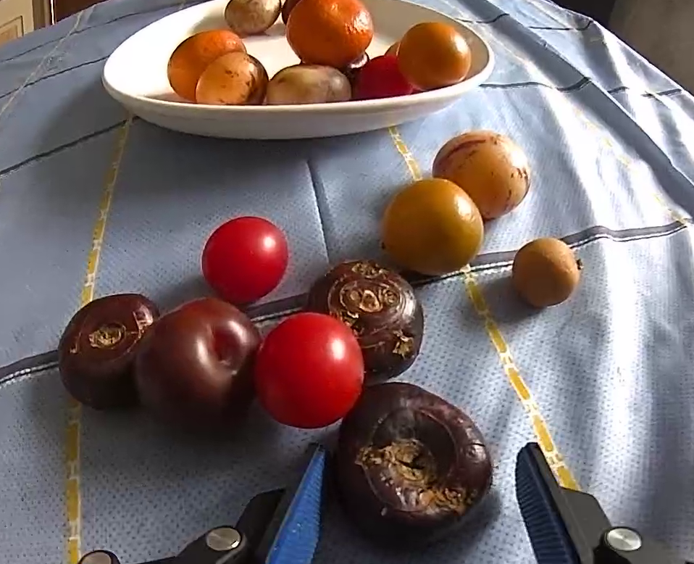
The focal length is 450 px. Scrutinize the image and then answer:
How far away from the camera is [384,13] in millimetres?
336

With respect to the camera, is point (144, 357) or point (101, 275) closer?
point (144, 357)

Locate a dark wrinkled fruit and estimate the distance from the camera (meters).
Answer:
(414, 459), 0.106 meters

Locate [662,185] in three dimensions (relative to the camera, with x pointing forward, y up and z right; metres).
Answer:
(0.238, 0.073, 0.204)

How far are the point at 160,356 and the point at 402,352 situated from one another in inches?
2.83

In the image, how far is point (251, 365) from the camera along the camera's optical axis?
0.383ft

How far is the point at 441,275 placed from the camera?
17.6 centimetres

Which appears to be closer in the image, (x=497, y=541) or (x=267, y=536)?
(x=267, y=536)

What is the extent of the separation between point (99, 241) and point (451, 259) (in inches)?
6.18

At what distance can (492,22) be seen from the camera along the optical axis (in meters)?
0.413

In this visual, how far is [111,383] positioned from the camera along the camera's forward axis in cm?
12.5

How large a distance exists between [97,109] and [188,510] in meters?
0.284

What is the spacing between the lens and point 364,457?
0.348 feet

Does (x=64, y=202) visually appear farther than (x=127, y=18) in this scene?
No

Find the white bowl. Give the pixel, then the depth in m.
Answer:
[300,117], 0.188 m

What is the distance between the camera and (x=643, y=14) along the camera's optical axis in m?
1.134

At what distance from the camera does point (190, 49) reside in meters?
0.216

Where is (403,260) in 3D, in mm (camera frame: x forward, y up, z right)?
(166, 8, 21)

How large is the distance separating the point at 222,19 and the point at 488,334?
0.338 metres
